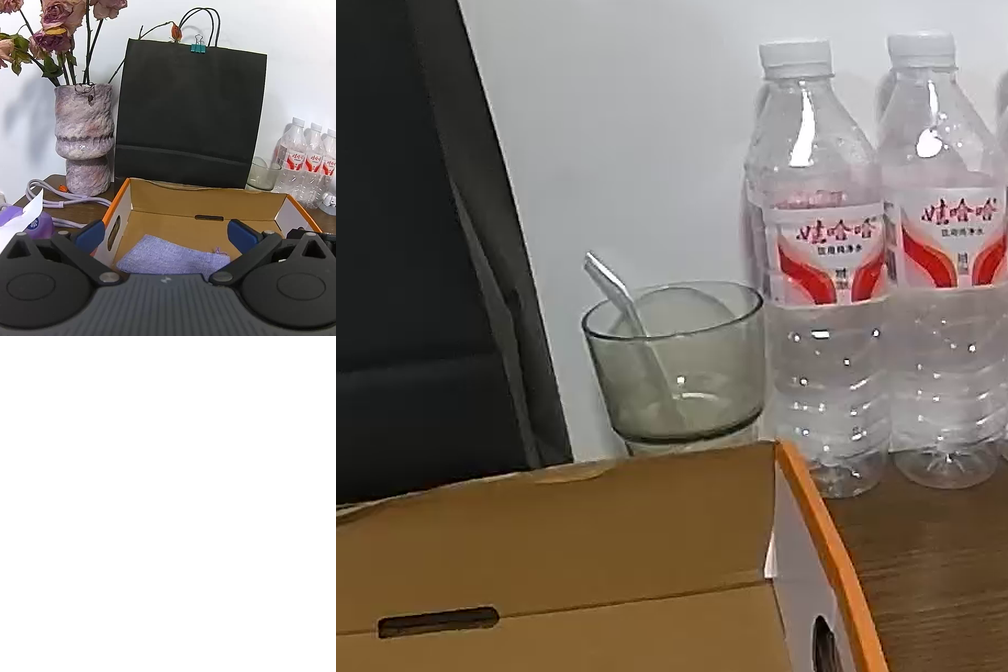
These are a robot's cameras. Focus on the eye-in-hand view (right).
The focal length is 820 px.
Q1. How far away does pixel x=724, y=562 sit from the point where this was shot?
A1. 342 mm.

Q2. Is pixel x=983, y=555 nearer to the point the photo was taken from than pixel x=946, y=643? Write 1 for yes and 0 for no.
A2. 0

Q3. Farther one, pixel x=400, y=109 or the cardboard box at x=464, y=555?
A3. The cardboard box at x=464, y=555.

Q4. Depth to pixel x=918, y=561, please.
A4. 357 mm.

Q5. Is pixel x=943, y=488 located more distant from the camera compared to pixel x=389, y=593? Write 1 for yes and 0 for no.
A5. 1

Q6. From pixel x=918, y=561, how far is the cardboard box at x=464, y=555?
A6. 206 mm.

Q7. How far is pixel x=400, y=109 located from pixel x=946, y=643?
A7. 293 mm.

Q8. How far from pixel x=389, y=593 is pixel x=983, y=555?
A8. 276 mm.

